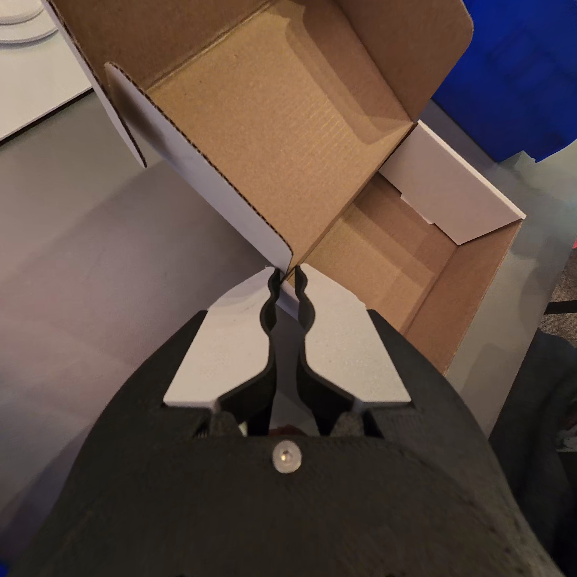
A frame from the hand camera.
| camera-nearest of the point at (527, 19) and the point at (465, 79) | The point at (527, 19) |
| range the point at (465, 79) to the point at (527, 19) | 5.0 cm |
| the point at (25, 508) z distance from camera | 12.6 cm |
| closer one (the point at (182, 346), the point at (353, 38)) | The point at (182, 346) |
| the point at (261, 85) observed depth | 12.5 cm |
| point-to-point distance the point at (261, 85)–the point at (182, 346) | 13.3 cm |
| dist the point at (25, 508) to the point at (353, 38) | 31.9 cm |
